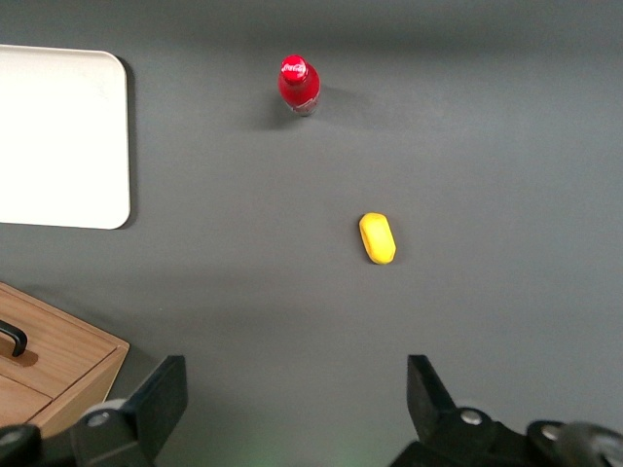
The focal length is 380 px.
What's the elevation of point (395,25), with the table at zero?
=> It's 0.0 cm up.
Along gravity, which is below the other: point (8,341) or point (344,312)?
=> It's point (344,312).
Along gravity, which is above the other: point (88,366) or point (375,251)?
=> It's point (88,366).
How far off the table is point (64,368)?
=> It's 11.4 cm up.
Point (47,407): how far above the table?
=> It's 18.3 cm up.
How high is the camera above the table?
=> It's 59.7 cm up.
